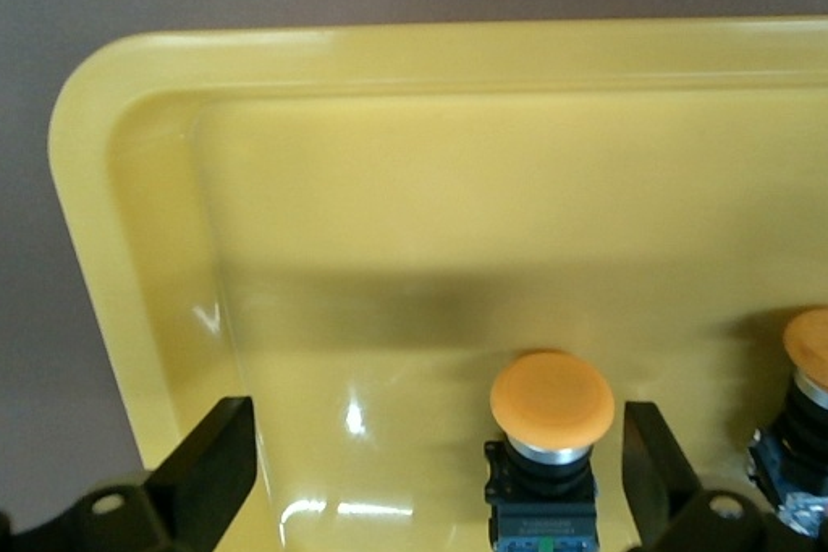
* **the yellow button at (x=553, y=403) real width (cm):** 4
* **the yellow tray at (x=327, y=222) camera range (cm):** 19
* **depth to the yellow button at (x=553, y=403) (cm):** 19
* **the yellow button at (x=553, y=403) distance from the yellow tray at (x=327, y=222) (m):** 0.09
